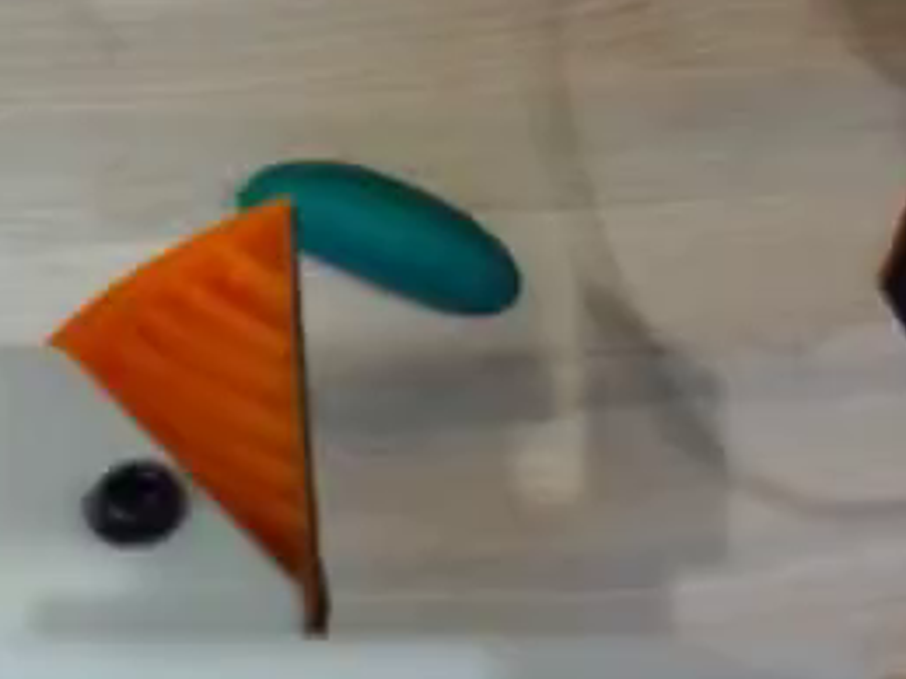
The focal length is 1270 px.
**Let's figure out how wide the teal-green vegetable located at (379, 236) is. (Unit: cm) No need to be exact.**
Close to 3 cm.

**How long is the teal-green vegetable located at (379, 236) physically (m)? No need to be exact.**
0.09 m, roughly.

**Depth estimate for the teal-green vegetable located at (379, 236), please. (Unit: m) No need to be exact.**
The teal-green vegetable located at (379, 236) sits about 0.39 m away.

